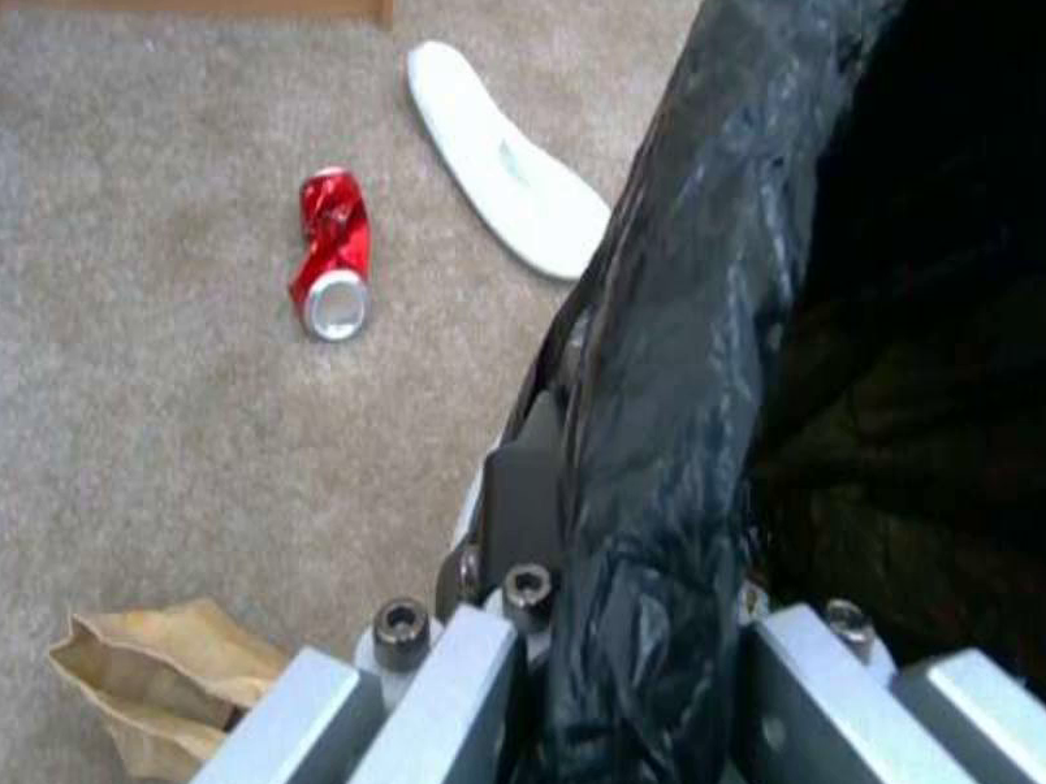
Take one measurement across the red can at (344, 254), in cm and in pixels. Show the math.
Physical size ≈ 5.5 cm
Opposite edges: (305, 253), (370, 256)
Size in pixels = sqrt((370 - 305)^2 + (256 - 253)^2) = 65 px
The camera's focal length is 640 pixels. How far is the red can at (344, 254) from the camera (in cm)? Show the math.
Depth = focal length * physical size / size in pixels = 640 * 5.5 / 65 = 54.2 cm
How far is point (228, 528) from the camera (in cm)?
46.6
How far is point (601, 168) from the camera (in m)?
0.69
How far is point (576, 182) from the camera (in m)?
0.64
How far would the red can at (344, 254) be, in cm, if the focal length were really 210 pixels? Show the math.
Depth = focal length * physical size / size in pixels = 210 * 5.5 / 65 = 17.8 cm
